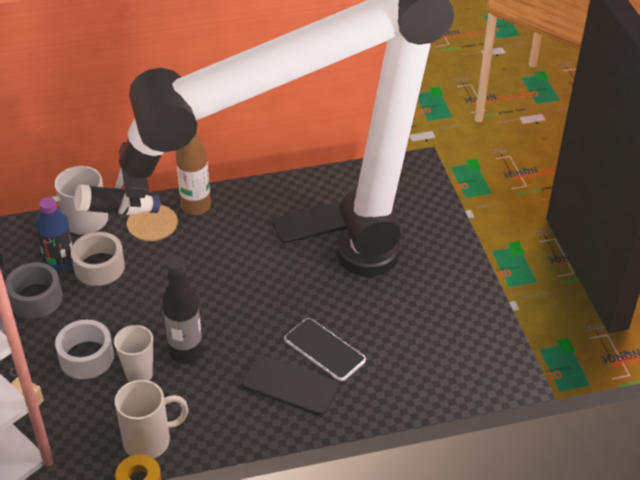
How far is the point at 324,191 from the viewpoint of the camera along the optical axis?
237.2cm

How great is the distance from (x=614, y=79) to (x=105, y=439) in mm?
1686

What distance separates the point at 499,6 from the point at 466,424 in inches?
97.30

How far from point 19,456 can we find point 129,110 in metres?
0.900

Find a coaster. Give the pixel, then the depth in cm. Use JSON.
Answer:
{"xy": [153, 224], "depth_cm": 229.6}

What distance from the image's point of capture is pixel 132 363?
6.460 ft

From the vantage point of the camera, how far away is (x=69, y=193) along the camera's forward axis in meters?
2.304

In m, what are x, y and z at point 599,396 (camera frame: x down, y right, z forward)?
(0.187, 0.334, 1.388)

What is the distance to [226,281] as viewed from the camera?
2.196m

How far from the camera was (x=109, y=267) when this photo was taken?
7.102 feet

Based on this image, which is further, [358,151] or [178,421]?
[358,151]

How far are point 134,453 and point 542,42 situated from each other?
2.817m

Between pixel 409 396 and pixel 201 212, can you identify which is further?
pixel 201 212

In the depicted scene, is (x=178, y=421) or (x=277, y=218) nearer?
(x=178, y=421)

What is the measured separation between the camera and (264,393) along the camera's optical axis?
2003mm

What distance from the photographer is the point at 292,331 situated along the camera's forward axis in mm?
2100

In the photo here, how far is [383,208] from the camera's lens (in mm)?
2114

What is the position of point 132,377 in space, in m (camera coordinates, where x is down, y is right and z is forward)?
(0.237, -0.323, 2.006)
